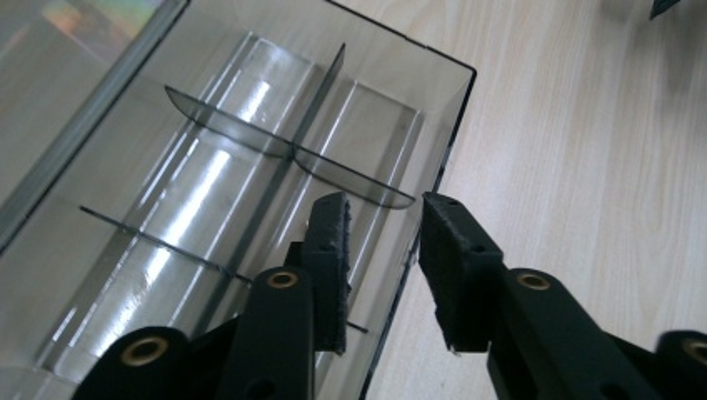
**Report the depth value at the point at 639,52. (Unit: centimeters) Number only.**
25.4

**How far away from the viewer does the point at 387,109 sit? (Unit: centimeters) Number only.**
19.9

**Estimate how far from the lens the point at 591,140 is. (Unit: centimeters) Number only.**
22.3

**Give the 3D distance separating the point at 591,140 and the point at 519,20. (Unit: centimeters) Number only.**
9.3

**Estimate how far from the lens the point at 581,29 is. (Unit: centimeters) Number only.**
25.0

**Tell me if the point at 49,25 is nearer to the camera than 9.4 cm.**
No

